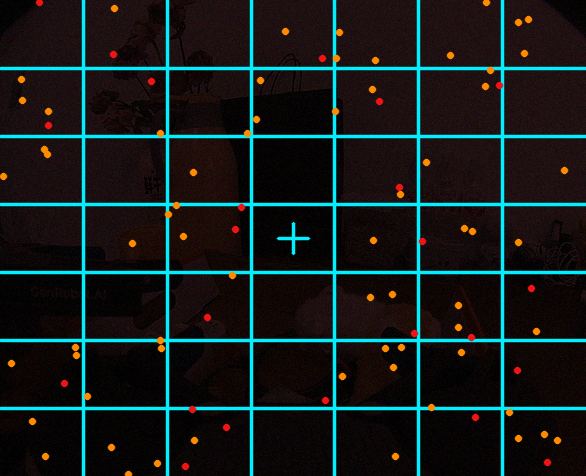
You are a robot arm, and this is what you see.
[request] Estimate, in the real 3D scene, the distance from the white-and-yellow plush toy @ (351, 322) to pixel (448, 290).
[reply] 6 in
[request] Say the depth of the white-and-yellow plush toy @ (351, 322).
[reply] 8 in
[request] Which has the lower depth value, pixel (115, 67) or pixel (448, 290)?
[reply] pixel (448, 290)
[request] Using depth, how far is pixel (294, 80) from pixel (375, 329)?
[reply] 23 in
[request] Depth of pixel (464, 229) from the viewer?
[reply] 19 in
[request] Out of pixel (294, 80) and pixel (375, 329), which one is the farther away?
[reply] pixel (294, 80)
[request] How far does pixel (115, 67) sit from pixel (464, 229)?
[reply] 34 in
